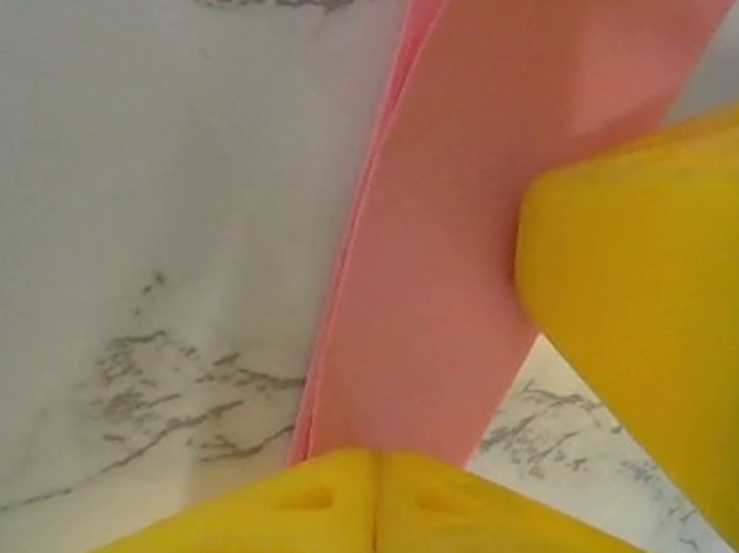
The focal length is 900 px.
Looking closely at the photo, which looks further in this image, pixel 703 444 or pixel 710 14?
pixel 710 14

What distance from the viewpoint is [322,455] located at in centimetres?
9.0

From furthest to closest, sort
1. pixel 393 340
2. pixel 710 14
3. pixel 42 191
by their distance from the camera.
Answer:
pixel 710 14
pixel 393 340
pixel 42 191

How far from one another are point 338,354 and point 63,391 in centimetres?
2.7

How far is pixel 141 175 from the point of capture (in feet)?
0.252

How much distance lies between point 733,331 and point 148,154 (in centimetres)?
5.0

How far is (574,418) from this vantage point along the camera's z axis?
11.5cm

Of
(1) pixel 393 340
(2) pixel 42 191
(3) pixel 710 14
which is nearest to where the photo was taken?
(2) pixel 42 191

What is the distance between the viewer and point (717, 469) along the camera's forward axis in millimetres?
76

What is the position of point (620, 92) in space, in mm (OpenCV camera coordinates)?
(30, -22, 106)

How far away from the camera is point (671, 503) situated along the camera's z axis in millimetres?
129

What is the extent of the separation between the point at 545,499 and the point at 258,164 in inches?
2.31

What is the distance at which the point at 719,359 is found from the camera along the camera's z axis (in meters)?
0.073

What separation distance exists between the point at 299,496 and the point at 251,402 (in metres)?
0.011

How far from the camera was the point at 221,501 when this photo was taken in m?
0.080

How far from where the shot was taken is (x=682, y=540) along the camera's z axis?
0.132m

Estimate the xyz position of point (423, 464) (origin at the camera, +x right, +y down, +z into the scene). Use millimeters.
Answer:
(5, 18, 88)

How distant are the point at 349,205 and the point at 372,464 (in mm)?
25

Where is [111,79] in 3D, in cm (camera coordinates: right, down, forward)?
(-2.2, -1.6, 7.4)

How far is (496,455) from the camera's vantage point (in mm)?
107

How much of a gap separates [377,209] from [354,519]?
1.20 inches

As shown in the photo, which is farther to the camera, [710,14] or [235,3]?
[710,14]
